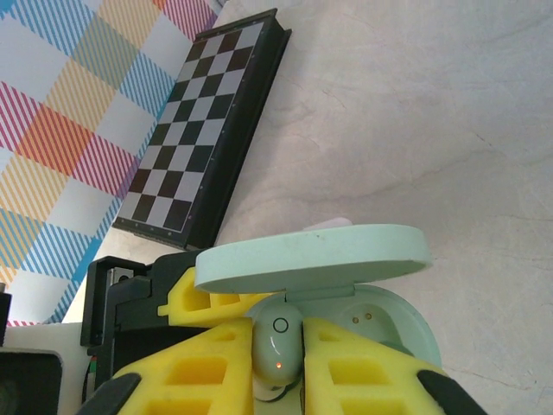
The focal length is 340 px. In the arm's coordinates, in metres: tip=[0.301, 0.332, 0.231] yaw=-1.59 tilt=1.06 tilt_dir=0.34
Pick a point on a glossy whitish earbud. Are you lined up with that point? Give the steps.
Glossy whitish earbud: at (278, 338)
Where the gripper would land if lowered vertically: (430, 370)
Error right in the image: about 0.007 m (as if seen from straight overhead; perspective puts the point's pixel left of the landing spot)
Error up in the image: about -0.002 m
Image right, in the arm's axes = (cos(yaw), sin(yaw)) = (cos(-1.59), sin(-1.59)) = (-0.019, -1.000)
Image up, in the arm's axes = (-sin(yaw), cos(yaw)) = (1.000, -0.019)
Move = error right * image right + error up * image up = 0.007 * (-0.019, -1.000) + (-0.002) * (1.000, -0.019) = (-0.002, -0.007) m
New position = tip + move = (0.301, 0.332) + (-0.002, -0.007) = (0.299, 0.325) m
Length of the move = sqrt((-0.002)^2 + (-0.007)^2) = 0.007 m
Lined up (within 0.02 m)? 0.007 < 0.02, so yes
